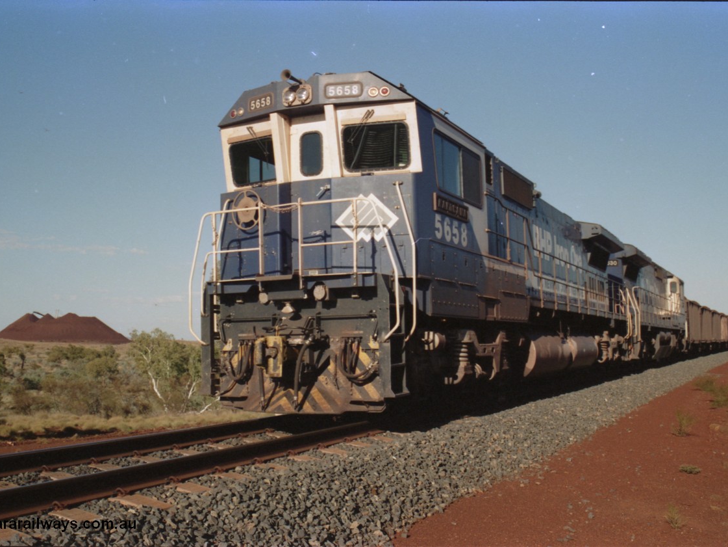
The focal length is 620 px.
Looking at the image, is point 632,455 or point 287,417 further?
point 287,417

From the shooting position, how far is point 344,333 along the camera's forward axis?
737 cm

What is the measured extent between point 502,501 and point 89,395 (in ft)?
49.3

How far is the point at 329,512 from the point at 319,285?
129 inches

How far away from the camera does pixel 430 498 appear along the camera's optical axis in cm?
525

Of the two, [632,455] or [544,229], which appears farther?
[544,229]

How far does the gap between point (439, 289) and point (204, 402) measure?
14.0 m

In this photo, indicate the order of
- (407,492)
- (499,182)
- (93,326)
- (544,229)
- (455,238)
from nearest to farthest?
(407,492) < (455,238) < (499,182) < (544,229) < (93,326)

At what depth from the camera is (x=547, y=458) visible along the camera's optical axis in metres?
7.02

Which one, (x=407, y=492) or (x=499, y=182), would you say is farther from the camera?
(x=499, y=182)

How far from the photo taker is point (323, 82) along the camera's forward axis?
789 centimetres

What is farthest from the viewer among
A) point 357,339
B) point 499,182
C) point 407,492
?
point 499,182

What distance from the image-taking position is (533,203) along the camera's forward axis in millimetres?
12723

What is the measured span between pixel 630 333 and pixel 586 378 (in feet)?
9.66

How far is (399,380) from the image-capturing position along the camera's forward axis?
7385 millimetres

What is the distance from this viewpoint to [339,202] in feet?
26.1

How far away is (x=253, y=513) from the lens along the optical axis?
4424mm

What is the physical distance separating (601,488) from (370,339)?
9.31 feet

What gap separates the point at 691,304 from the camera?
31.8m

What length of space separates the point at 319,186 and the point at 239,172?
1339 millimetres

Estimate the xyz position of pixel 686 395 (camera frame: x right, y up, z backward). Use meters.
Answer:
(7.23, -2.74, -13.96)

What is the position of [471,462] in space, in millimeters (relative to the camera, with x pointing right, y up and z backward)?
(1098, -1939, -6366)

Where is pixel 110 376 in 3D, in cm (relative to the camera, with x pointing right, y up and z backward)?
(-1103, -447, -2682)
